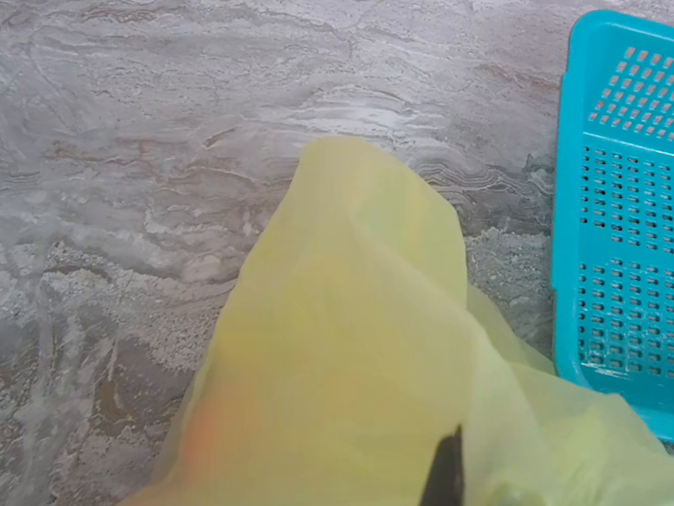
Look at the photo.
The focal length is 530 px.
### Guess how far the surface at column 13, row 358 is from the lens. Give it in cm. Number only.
38.7

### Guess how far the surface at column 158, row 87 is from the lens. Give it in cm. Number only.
43.6

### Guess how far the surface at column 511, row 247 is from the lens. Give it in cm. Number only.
39.6

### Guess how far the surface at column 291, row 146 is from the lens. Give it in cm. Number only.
42.1

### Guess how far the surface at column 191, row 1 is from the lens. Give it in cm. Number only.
45.8

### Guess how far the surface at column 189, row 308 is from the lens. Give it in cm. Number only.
39.2

